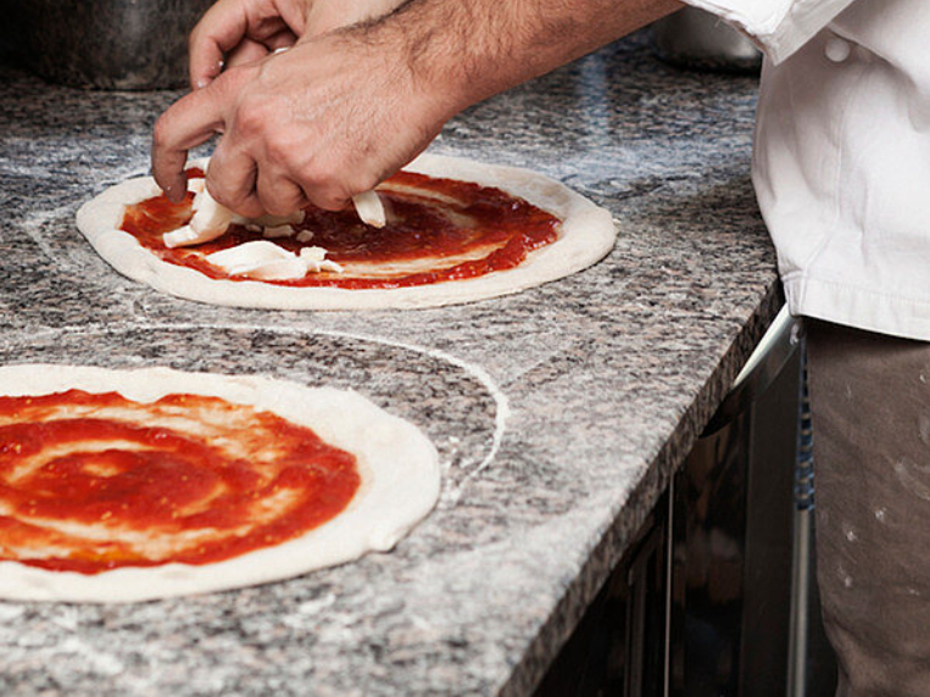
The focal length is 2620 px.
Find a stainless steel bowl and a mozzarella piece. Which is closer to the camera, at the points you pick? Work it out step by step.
Stainless steel bowl: pixel (109, 3), depth: about 178.5 cm
Mozzarella piece: pixel (268, 261), depth: about 145.9 cm
Compare the depths: 145.9 < 178.5
Closer to the camera: mozzarella piece
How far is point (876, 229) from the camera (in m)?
1.374
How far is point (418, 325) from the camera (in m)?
1.396
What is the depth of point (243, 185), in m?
1.436
